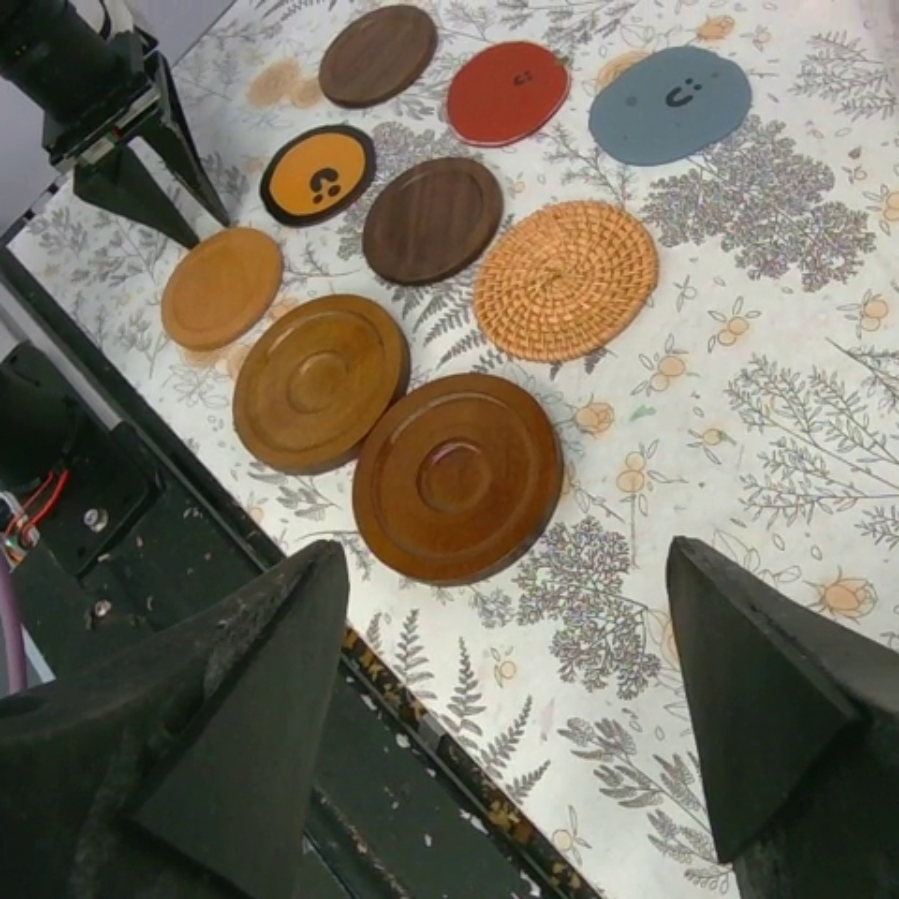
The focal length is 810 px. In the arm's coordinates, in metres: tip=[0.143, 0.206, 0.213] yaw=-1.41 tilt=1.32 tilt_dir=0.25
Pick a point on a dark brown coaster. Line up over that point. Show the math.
Dark brown coaster: pixel (433, 220)
Going straight down, the gripper lands at: (696, 705)
Offset right in the image ≈ -0.124 m
Offset up in the image ≈ 0.280 m
Image right, in the arm's axes = (cos(yaw), sin(yaw)) = (cos(-1.41), sin(-1.41)) = (0.160, -0.987)
Image up, in the arm's axes = (-sin(yaw), cos(yaw)) = (0.987, 0.160)
Move = offset right × image right + offset up × image up = -0.124 × (0.160, -0.987) + 0.280 × (0.987, 0.160) = (0.257, 0.167) m
Target = tip + move = (0.143, 0.206) + (0.257, 0.167) = (0.400, 0.373) m
Length of the move = √(0.257² + 0.167²) = 0.306 m
Already lined up (within 0.02 m)? 0.306 ≥ 0.02, so no
